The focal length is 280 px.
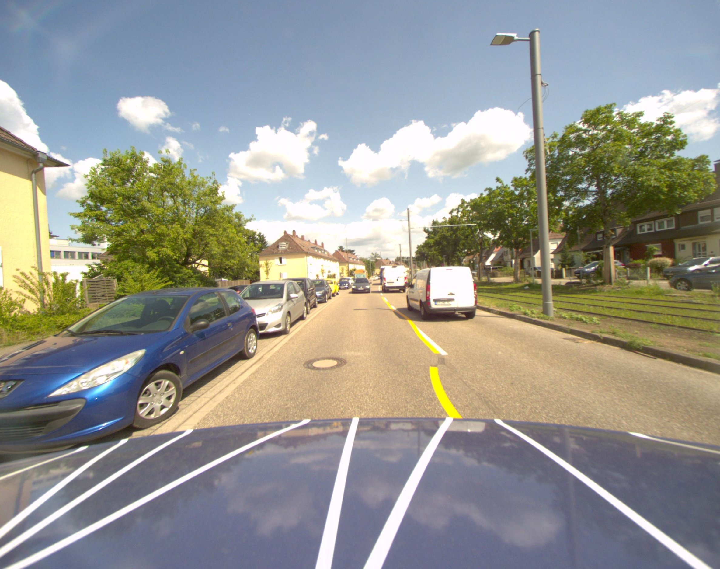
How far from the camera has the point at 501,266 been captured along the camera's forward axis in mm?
61109

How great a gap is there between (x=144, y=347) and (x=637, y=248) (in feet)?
136

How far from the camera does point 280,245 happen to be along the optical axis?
51.0 metres

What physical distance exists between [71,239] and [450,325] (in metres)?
22.7

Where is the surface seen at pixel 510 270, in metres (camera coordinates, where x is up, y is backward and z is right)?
(2.57, -50.96, 27.47)

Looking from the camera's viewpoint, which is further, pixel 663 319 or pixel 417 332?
pixel 663 319

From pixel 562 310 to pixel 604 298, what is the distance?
591cm

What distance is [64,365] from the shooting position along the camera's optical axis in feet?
8.85

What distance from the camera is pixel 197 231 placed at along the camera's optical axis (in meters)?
16.8

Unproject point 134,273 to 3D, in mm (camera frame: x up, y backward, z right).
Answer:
(538, -13159, -10873)

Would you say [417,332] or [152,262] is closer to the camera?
[417,332]

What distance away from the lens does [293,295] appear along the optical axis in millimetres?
8978

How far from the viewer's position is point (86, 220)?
15800 millimetres

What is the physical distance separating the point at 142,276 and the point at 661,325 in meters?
20.0

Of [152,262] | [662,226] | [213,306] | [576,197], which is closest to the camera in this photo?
[213,306]

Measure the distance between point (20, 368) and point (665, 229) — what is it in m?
41.7

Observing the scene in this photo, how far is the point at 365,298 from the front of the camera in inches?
839

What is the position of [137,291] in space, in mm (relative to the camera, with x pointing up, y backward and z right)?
(-355, -13030, -10599)

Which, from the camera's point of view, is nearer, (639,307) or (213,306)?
(213,306)

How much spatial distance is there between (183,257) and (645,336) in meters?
24.1

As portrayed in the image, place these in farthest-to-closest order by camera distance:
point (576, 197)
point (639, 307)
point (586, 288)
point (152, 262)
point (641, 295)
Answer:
point (576, 197), point (586, 288), point (152, 262), point (641, 295), point (639, 307)

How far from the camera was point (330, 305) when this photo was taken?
16362 mm

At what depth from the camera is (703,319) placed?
8610 mm
